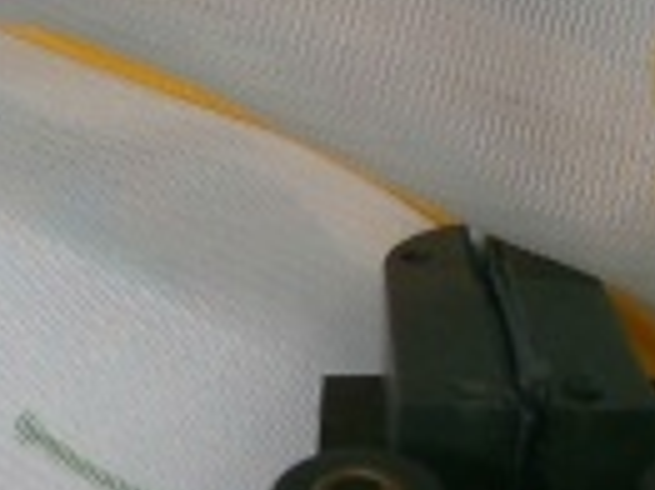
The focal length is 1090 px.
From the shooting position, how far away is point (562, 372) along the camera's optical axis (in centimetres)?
7.9

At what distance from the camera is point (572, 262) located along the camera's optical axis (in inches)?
3.85

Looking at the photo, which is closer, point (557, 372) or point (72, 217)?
point (557, 372)

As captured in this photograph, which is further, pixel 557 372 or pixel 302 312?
pixel 302 312

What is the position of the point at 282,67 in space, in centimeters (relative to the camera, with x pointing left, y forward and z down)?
(0.4, 10.7, -1.7)

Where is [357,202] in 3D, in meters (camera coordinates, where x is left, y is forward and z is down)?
(-0.003, 0.117, -0.005)

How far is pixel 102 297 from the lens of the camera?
0.124 m

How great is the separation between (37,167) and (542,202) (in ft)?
0.203

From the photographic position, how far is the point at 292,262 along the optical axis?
115 mm

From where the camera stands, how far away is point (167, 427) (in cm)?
11.5

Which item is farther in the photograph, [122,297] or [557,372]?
[122,297]

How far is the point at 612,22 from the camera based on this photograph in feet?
0.304

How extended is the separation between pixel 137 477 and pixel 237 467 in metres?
0.011

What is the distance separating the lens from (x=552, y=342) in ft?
0.275

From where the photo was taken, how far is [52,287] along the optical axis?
0.414ft

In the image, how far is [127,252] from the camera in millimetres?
124

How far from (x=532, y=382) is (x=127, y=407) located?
5.4 cm

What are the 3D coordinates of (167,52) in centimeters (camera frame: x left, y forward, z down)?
(1.7, 11.6, -2.0)

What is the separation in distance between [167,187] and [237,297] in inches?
0.61
